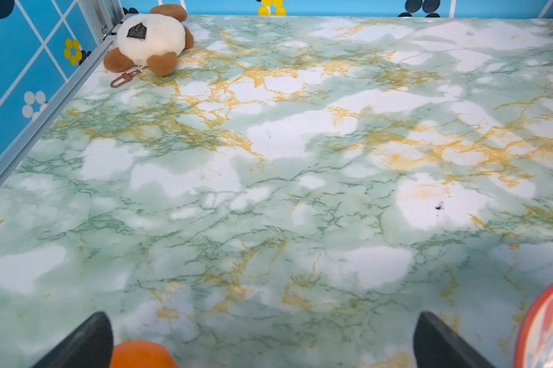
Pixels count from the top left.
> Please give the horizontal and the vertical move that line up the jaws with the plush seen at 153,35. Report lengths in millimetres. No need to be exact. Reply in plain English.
You point straight at the plush seen at 153,35 after moving 102 millimeters left and 46 millimeters up.
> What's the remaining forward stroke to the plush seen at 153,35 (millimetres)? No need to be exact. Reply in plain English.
Along the gripper's pointing direction, the plush seen at 153,35 lies ahead of the fingertips by 267 millimeters.
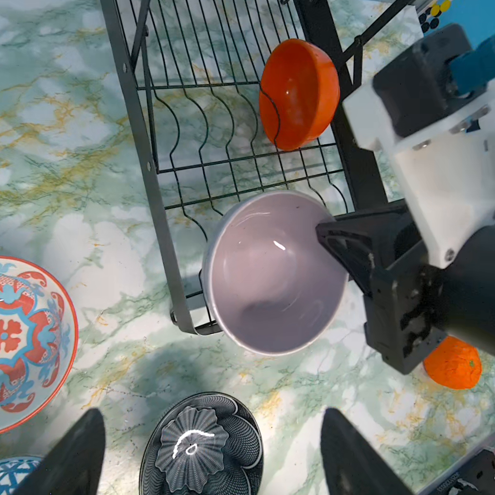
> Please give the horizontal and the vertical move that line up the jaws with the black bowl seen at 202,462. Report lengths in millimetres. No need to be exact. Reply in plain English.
You point straight at the black bowl seen at 202,462 after moving 3 millimeters left and 238 millimeters down.
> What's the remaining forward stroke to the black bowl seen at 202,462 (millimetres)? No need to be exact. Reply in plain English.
Along the gripper's pointing direction, the black bowl seen at 202,462 lies ahead of the fingertips by 131 millimeters.
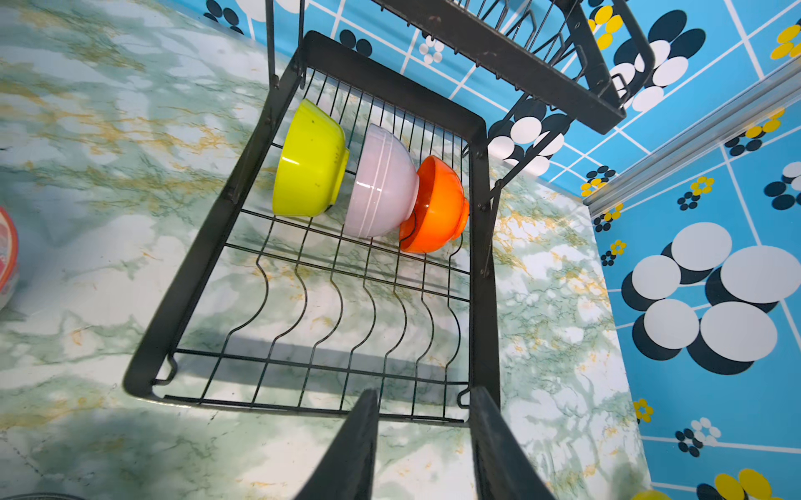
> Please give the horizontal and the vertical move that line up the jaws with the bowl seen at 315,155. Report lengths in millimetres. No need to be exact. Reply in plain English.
You point straight at the bowl seen at 315,155 after moving 93 millimeters left and 43 millimeters up.
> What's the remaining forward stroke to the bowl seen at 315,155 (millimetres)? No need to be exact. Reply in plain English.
Along the gripper's pointing direction, the bowl seen at 315,155 lies ahead of the fingertips by 196 millimeters.
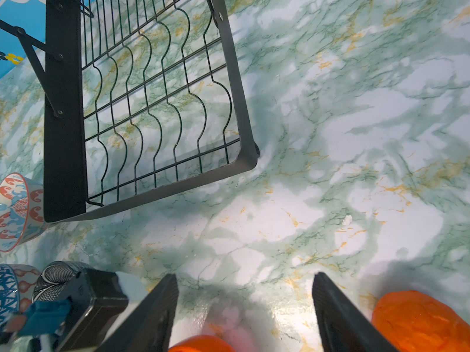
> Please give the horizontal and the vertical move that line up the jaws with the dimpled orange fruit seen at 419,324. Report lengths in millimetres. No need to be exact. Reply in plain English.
You point straight at the dimpled orange fruit seen at 419,324 after moving 115 millimeters right and 51 millimeters down.
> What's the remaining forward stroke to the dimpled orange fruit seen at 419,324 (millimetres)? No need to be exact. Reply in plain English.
Along the gripper's pointing direction, the dimpled orange fruit seen at 419,324 lies ahead of the fingertips by 10 millimeters.
